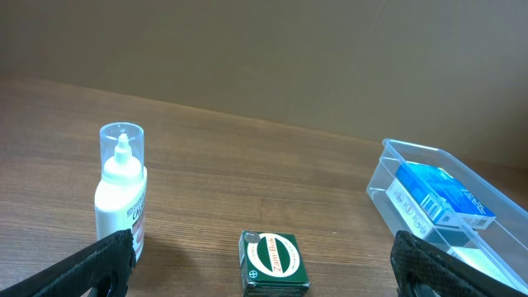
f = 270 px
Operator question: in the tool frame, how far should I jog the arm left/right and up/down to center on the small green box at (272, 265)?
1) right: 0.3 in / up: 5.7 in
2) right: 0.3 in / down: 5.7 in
2
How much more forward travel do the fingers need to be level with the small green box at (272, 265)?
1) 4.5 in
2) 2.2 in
1
